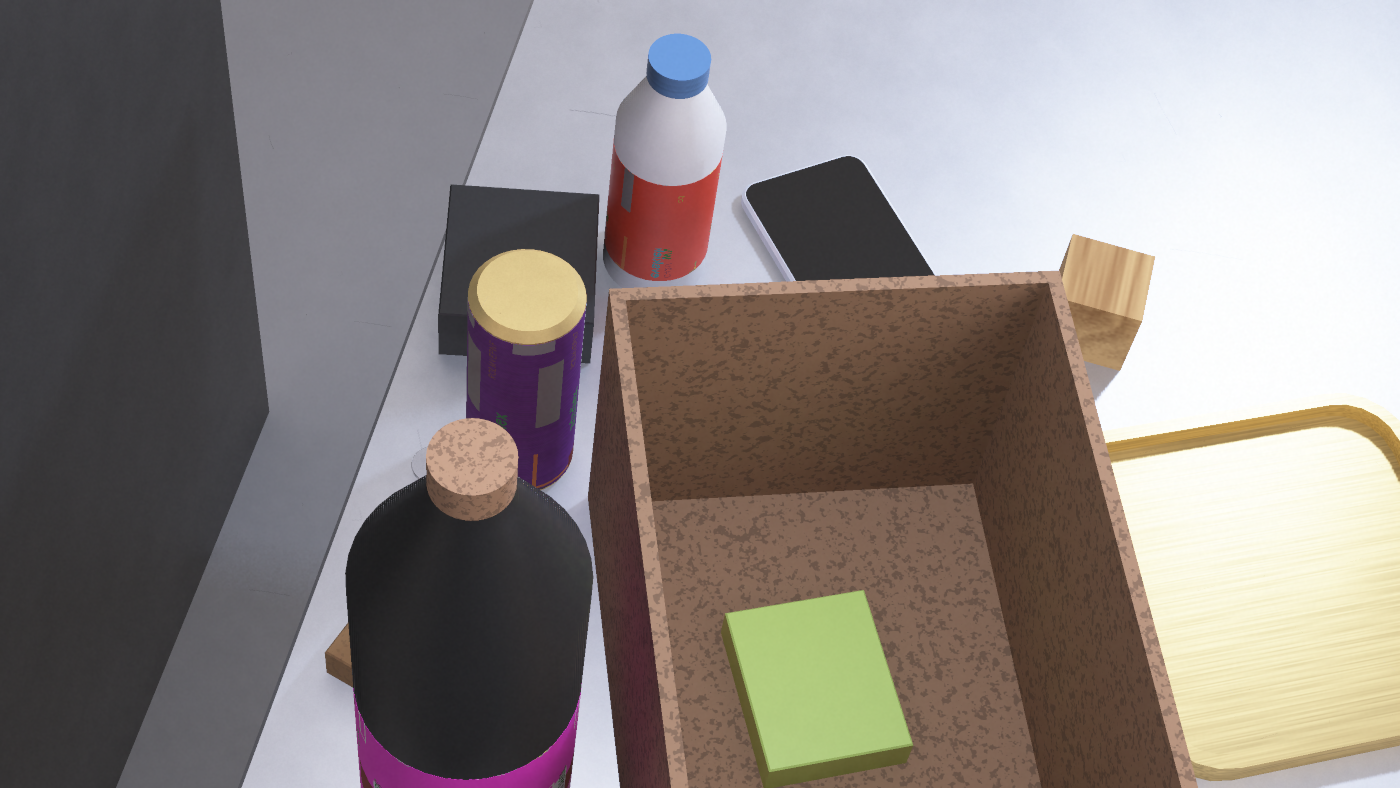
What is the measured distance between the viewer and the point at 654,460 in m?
1.04

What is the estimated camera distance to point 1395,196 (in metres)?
1.24

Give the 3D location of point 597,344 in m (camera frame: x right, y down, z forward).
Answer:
(-0.053, -0.026, 1.127)

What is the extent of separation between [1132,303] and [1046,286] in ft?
0.56

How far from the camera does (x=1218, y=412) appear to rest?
1124 millimetres

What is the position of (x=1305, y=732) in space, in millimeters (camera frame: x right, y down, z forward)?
(287, 160, 1036)

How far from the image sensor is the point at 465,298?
1.09 metres

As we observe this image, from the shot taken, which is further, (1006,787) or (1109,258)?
(1109,258)

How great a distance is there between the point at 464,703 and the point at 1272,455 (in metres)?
0.53

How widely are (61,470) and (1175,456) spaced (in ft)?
2.52

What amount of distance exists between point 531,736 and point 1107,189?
560 mm

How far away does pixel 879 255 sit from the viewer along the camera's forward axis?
116.8 centimetres

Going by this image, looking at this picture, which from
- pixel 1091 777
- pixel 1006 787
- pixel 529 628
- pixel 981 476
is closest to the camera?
pixel 529 628

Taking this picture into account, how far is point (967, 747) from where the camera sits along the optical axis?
101.4cm

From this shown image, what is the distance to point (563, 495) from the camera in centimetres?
107.4

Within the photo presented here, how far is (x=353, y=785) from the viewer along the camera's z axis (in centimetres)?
97.8
